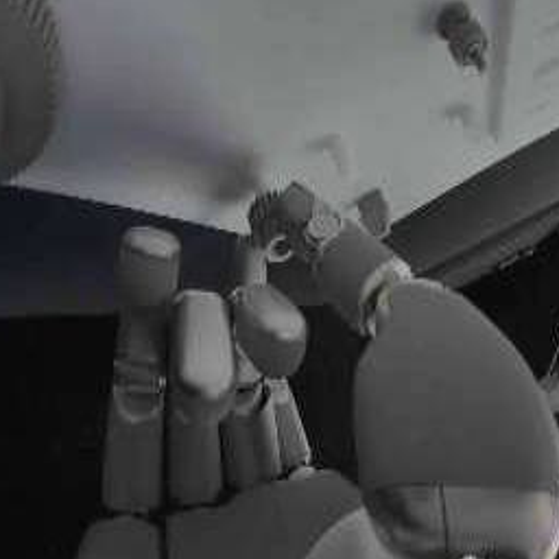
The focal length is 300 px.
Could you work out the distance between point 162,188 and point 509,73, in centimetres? Best guess: 16.4 centimetres.
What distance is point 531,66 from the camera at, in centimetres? Somewhere near 9.5 centimetres.
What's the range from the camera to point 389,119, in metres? 0.127 metres or so.
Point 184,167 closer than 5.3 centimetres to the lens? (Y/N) N
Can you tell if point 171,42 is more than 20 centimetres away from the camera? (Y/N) N
